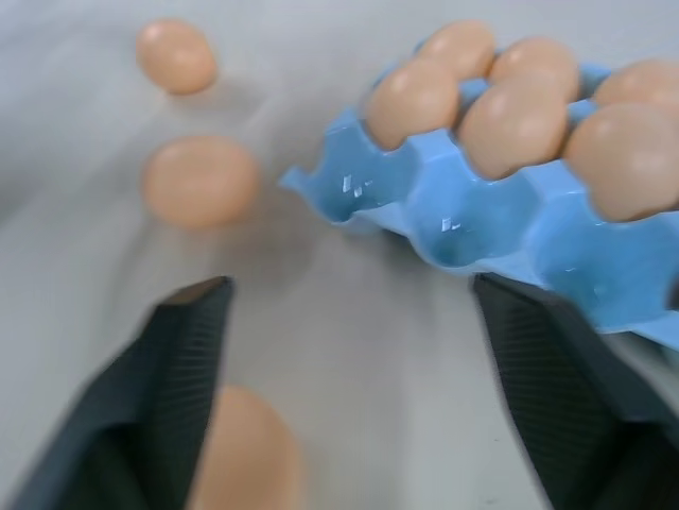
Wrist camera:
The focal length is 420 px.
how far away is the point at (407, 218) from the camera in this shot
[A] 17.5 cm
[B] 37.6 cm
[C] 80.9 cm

[A]

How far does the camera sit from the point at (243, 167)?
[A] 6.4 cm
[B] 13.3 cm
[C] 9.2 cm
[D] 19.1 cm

[D]

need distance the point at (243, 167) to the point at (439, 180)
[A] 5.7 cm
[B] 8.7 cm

[B]

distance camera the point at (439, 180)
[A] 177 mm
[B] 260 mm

[A]

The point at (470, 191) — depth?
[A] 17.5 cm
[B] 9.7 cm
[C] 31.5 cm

[A]

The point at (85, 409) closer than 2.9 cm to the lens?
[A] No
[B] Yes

[A]

